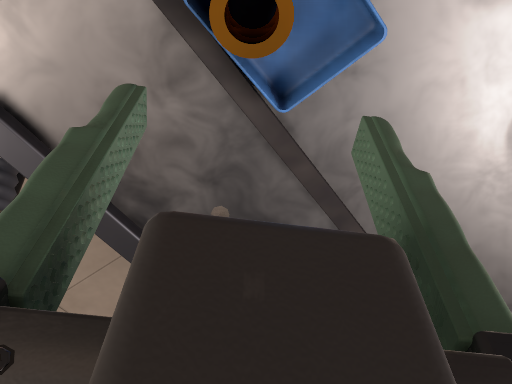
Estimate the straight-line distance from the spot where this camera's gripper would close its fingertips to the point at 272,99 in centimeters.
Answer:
25.3

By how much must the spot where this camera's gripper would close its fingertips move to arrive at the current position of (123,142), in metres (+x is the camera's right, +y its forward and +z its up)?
(-0.040, -0.034, -0.012)

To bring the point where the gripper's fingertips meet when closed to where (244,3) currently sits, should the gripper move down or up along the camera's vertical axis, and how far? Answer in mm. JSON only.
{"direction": "up", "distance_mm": 142}

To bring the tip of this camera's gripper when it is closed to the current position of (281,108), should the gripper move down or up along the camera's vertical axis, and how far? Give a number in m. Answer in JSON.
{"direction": "up", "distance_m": 0.053}

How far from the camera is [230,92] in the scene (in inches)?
16.98

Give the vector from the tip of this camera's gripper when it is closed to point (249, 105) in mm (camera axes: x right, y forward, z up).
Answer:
(-6, 272, 60)

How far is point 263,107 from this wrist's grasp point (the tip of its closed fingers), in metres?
0.280

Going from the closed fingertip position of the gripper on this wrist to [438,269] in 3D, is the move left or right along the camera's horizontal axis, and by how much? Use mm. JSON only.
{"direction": "right", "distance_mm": 42}

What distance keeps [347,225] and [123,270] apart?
132.2 cm

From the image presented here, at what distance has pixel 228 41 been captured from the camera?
35.8cm

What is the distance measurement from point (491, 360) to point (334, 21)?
0.380 m

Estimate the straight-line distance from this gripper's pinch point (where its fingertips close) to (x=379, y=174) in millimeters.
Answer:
54

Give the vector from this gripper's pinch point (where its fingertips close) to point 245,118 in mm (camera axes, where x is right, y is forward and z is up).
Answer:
(-10, 289, 50)

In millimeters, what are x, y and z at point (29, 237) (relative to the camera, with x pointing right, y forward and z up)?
(-46, 87, -9)

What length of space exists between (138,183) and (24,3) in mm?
209

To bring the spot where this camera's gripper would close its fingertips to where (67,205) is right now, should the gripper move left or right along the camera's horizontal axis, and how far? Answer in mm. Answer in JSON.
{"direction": "left", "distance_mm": 42}

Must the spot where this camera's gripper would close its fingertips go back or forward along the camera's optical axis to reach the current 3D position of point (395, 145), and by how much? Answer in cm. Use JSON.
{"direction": "back", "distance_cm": 2.0}

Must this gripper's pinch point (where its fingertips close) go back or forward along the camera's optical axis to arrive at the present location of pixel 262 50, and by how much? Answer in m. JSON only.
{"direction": "forward", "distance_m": 0.196}

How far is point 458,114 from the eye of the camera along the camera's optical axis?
451mm

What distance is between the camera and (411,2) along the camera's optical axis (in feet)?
1.281
